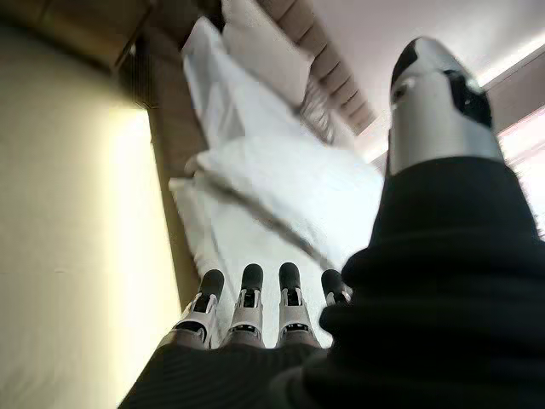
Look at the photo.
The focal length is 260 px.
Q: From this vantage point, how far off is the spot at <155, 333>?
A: 61.1 centimeters
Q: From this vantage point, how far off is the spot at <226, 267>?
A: 54.5 centimeters
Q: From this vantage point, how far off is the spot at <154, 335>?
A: 60.8 centimeters
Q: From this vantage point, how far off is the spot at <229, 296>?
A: 52.4 centimeters
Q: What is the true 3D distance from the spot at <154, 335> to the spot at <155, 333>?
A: 0.4 centimeters
